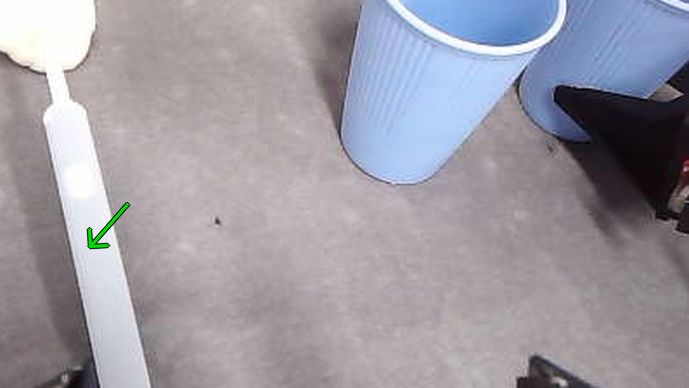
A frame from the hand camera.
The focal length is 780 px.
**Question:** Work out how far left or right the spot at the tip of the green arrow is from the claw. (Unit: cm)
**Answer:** left 8.7 centimeters

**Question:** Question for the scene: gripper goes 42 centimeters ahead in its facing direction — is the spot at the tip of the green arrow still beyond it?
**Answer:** no

